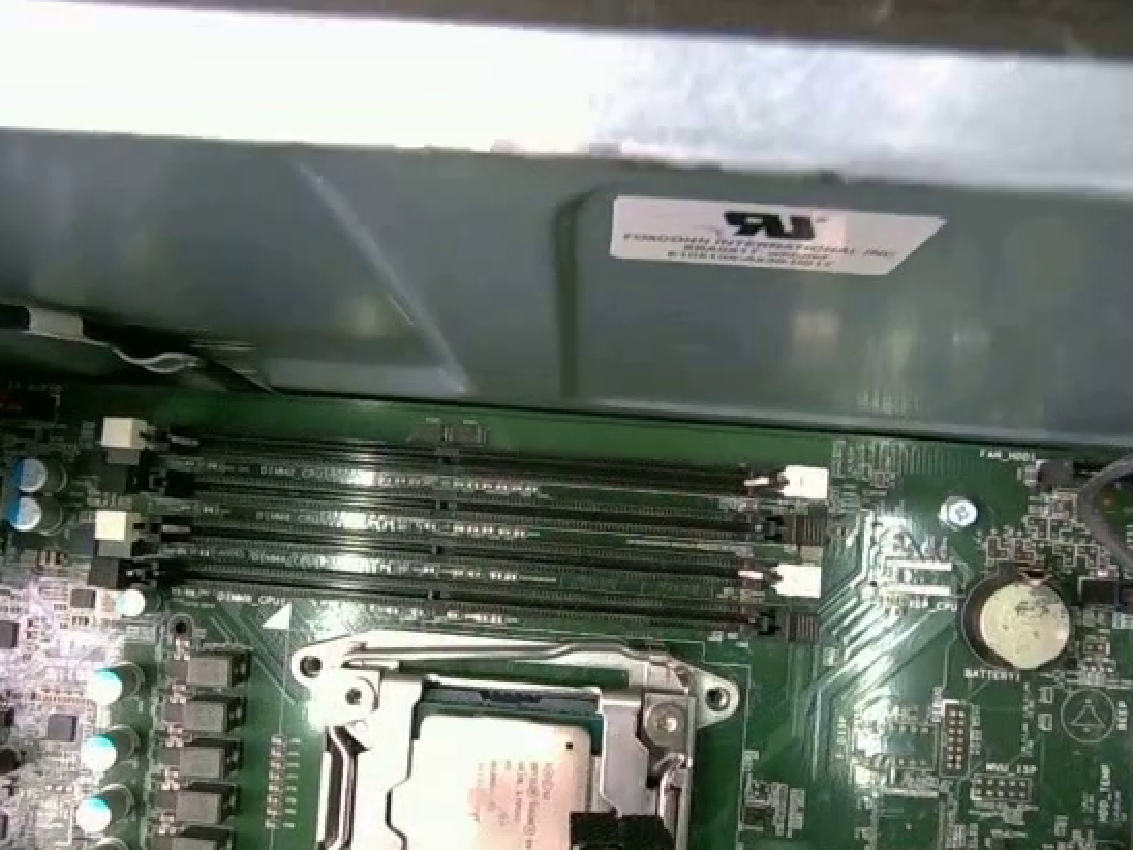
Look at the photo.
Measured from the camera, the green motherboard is 187 mm away.
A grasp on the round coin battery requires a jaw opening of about 22 mm.
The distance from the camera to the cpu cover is 183 mm.
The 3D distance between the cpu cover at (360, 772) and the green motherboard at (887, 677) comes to 122 mm.
